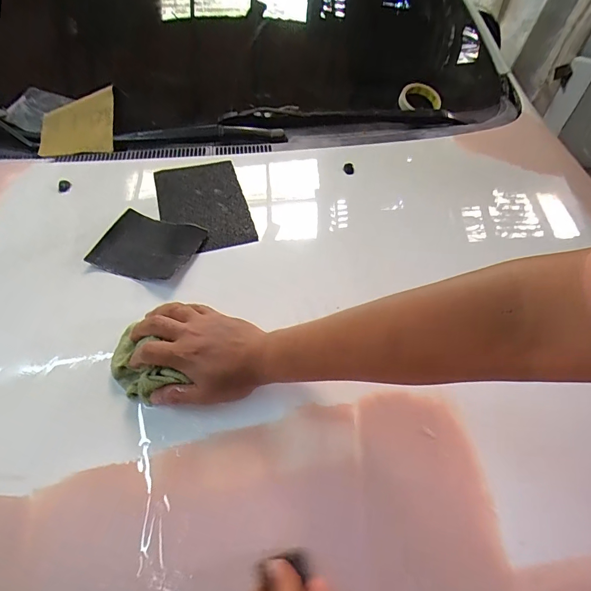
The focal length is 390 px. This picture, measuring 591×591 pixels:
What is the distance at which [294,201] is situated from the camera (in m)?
2.443

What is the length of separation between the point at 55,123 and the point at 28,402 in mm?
608

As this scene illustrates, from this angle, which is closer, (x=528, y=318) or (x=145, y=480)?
(x=528, y=318)

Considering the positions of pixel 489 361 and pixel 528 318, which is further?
pixel 489 361

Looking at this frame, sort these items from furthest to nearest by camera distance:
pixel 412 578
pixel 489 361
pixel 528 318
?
pixel 412 578 → pixel 489 361 → pixel 528 318

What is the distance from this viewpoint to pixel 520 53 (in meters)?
2.056

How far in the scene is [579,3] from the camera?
169.4 centimetres

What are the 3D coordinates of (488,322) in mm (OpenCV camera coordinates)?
(139, 20, 281)

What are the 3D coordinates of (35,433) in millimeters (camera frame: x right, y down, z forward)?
(-282, 150, 423)

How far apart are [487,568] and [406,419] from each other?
0.492ft

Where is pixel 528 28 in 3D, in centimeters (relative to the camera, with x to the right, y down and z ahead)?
(127.2, -146.0, 212.8)

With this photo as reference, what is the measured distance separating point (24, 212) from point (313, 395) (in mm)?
562

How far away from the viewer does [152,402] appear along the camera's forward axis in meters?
0.425

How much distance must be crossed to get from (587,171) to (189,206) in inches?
73.70

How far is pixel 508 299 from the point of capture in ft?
0.893

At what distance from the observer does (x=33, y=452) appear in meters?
0.410

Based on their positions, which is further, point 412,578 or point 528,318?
point 412,578

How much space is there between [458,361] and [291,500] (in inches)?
8.44

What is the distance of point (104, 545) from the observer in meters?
0.362

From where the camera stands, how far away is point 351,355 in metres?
0.351

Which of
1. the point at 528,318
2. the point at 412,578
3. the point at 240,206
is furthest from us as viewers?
the point at 240,206

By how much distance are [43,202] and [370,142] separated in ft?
2.025

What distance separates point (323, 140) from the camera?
0.823 m
